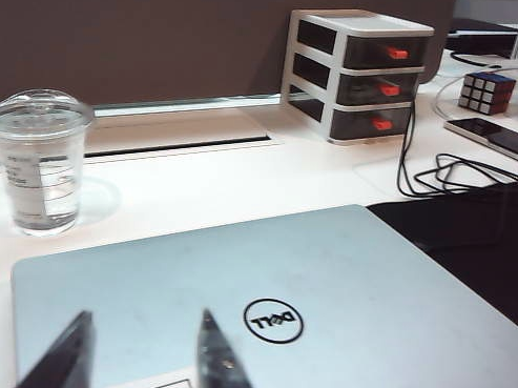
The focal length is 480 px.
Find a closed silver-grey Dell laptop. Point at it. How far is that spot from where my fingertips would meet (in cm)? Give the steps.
Where the fingertips would meet: at (146, 329), depth ≈ 9.5 cm
Closed silver-grey Dell laptop: at (289, 295), depth ≈ 34.0 cm
Ahead = object depth - fingertip depth = 34.0 - 9.5 = 24.5 cm
Right of the fingertips ≈ 7.8 cm
Down from the fingertips ≈ 7.5 cm
Total distance = √(ahead² + right² + down²) = √(24.5² + 7.8² + 7.5²) = 26.8 cm
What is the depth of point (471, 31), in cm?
131.6
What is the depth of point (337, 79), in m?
0.633
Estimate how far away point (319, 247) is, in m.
0.397
